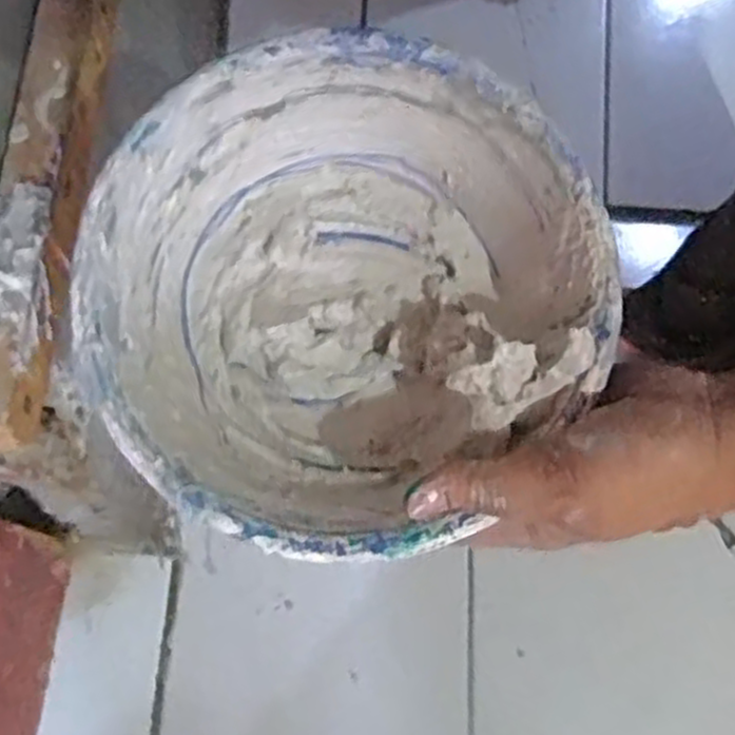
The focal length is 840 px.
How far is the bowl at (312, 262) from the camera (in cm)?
34.1
